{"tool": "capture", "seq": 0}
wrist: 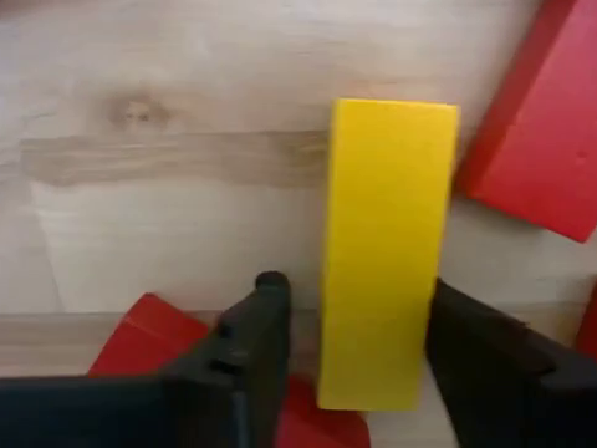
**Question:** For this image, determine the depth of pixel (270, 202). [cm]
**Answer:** ~9.1cm

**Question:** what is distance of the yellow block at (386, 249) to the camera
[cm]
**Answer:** ~8.2cm

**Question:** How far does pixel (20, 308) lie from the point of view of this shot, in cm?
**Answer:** ~10.4cm

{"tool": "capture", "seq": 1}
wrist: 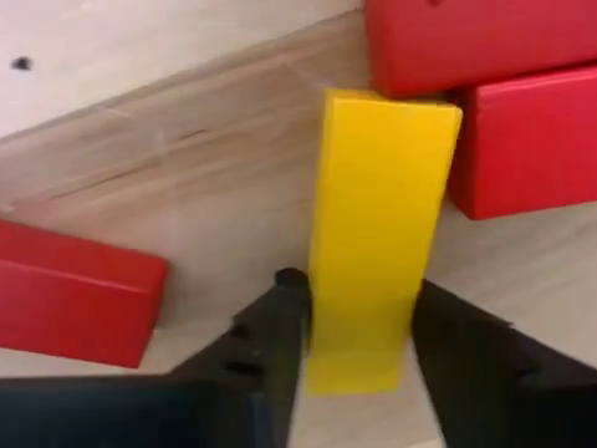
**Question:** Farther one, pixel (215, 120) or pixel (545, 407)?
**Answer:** Pixel (215, 120)

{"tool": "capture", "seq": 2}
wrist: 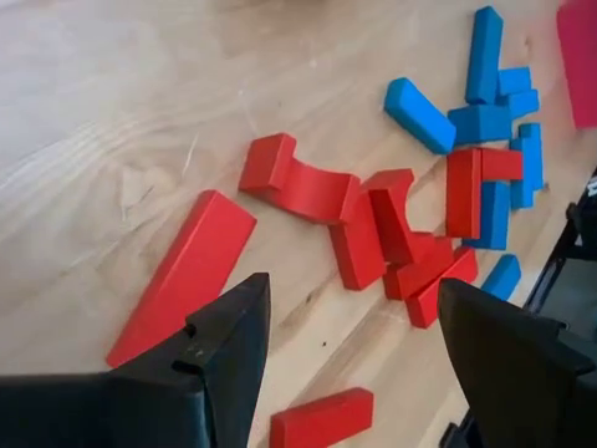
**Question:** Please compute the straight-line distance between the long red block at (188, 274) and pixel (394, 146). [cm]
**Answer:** ~18.8cm

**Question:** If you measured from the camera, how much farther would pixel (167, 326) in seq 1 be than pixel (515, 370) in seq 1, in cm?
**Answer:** ~3.5cm

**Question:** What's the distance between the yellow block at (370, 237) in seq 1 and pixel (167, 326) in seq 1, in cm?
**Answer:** ~5.2cm

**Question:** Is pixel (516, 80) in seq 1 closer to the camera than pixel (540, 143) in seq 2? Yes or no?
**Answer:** Yes

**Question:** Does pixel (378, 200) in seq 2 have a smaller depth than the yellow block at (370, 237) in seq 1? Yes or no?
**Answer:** No

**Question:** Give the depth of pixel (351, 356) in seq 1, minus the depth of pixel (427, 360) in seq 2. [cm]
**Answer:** -25.3cm

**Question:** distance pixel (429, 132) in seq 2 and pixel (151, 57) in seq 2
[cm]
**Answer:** ~20.8cm

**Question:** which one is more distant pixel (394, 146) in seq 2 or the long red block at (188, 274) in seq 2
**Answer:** Pixel (394, 146) in seq 2

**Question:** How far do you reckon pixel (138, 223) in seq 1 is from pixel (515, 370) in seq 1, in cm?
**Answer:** ~7.5cm

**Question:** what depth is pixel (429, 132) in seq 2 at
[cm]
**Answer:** ~31.1cm

